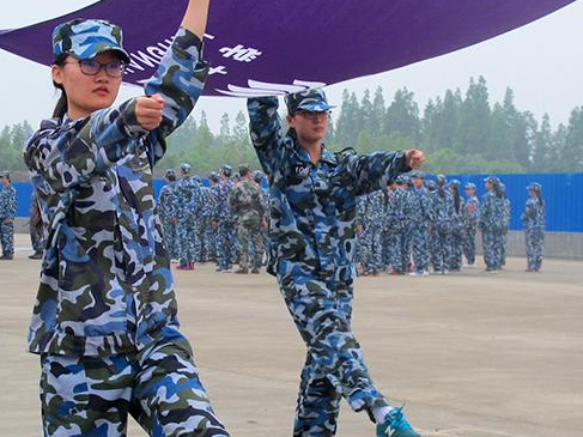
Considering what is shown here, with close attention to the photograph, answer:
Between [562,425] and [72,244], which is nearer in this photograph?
[72,244]

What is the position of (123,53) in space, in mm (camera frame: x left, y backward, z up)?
(556, -4591, 548)

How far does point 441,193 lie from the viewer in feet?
94.1

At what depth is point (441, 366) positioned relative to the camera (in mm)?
11434

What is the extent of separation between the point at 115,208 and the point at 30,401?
5.40m

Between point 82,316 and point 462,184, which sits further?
point 462,184

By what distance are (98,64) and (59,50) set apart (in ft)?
0.49

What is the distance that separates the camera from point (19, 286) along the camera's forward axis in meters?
22.4

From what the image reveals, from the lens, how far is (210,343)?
1333 centimetres

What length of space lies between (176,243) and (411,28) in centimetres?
2550

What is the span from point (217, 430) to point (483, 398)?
575cm

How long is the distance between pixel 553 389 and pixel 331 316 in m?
3.73

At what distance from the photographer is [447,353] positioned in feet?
40.7

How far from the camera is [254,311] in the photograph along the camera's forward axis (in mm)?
17097

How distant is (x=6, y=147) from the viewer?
7983 centimetres

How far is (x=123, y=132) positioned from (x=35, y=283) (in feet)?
66.4

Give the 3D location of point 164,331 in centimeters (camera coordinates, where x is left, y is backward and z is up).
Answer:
(41, -445, -36)

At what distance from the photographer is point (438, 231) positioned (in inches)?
1101

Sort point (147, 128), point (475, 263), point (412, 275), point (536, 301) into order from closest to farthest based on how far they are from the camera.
point (147, 128)
point (536, 301)
point (412, 275)
point (475, 263)

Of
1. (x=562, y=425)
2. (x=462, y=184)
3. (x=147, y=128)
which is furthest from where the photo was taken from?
(x=462, y=184)

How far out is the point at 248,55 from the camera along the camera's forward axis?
671cm

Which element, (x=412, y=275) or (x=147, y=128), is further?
(x=412, y=275)

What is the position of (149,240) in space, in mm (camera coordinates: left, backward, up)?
(459, -4466, -69)
